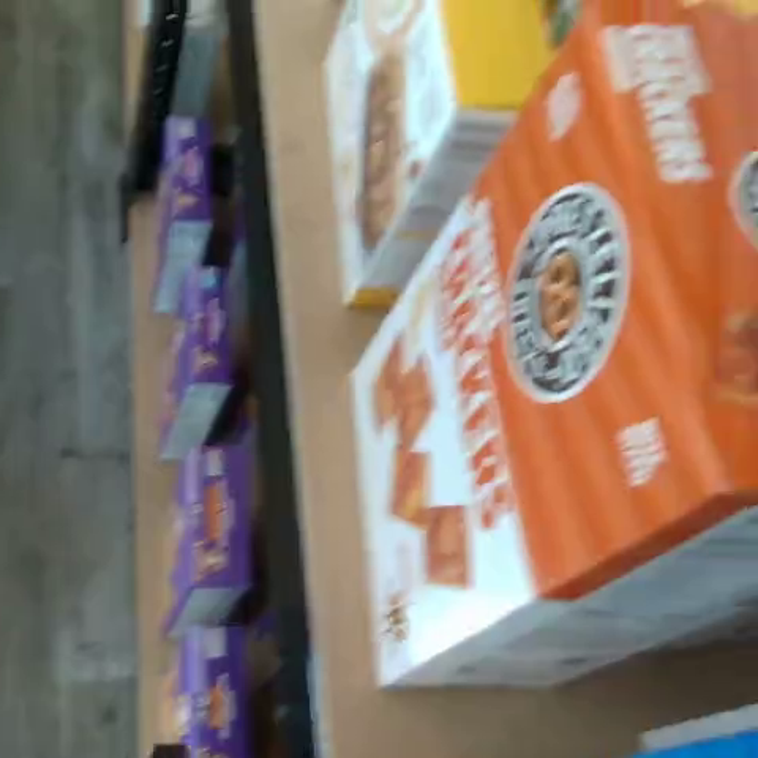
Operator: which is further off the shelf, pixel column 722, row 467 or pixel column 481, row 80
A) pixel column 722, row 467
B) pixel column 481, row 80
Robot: A
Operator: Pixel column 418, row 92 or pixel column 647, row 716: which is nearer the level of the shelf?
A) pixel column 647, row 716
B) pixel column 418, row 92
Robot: A
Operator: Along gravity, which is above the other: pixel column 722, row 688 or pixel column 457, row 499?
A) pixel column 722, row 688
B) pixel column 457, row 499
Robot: B
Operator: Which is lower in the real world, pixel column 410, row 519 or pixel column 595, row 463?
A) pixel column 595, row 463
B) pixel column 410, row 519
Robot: B
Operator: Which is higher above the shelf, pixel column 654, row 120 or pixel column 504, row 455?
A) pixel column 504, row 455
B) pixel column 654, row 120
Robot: B
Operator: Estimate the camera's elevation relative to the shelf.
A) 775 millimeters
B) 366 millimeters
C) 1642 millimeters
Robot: B
